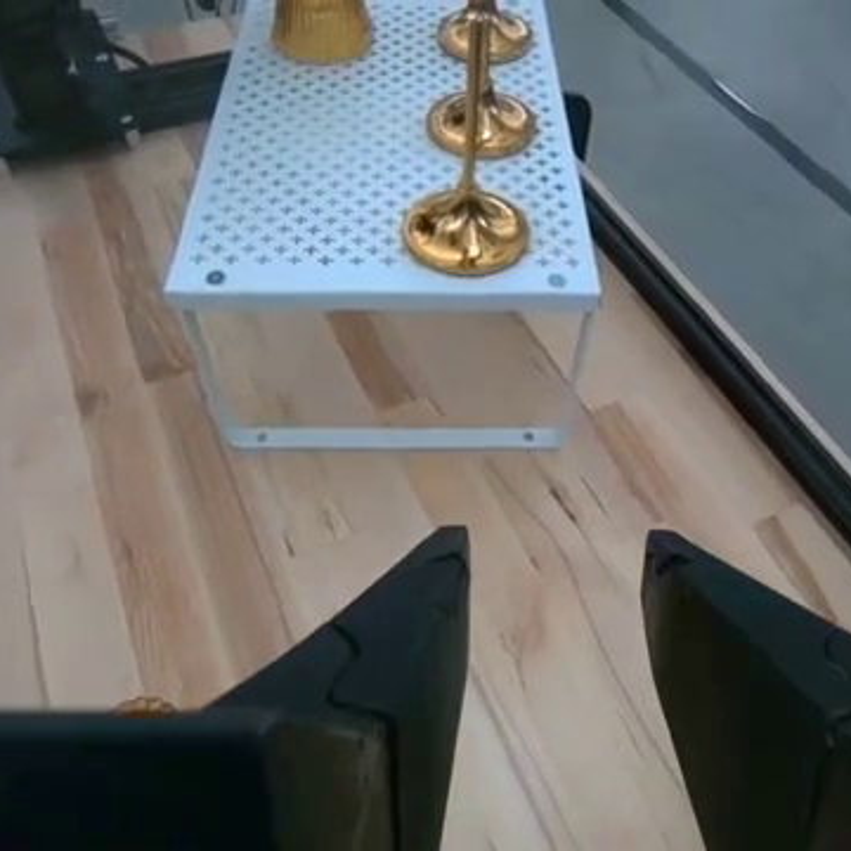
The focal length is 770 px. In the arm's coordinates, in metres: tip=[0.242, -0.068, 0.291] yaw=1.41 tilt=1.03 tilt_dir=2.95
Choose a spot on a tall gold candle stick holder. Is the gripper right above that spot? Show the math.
Tall gold candle stick holder: pixel (466, 232)
Spot straight below the gripper: below the image
Offset right in the image ≈ -0.012 m
Offset up in the image ≈ 0.272 m
Image right, in the arm's axes = (cos(yaw), sin(yaw)) = (cos(1.41), sin(1.41)) = (0.160, 0.987)
Image up, in the arm's axes = (-sin(yaw), cos(yaw)) = (-0.987, 0.160)
Move = offset right × image right + offset up × image up = -0.012 × (0.160, 0.987) + 0.272 × (-0.987, 0.160) = (-0.270, 0.032) m
Goal = tip + move = (0.242, -0.068) + (-0.270, 0.032) = (-0.028, -0.036) m
Distance to move = √((-0.270)² + 0.032²) = 0.272 m
Lined up (within 0.02 m)? 0.272 ≥ 0.02, so no
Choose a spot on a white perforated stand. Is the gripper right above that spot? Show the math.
White perforated stand: pixel (325, 157)
Spot straight below the gripper: below the image
Offset right in the image ≈ -0.096 m
Offset up in the image ≈ 0.349 m
Image right, in the arm's axes = (cos(yaw), sin(yaw)) = (cos(1.41), sin(1.41)) = (0.160, 0.987)
Image up, in the arm's axes = (-sin(yaw), cos(yaw)) = (-0.987, 0.160)
Move = offset right × image right + offset up × image up = -0.096 × (0.160, 0.987) + 0.349 × (-0.987, 0.160) = (-0.360, -0.039) m
Goal = tip + move = (0.242, -0.068) + (-0.360, -0.039) = (-0.118, -0.107) m
Distance to move = √((-0.360)² + (-0.039)²) = 0.362 m
Lined up (within 0.02 m)? 0.362 ≥ 0.02, so no
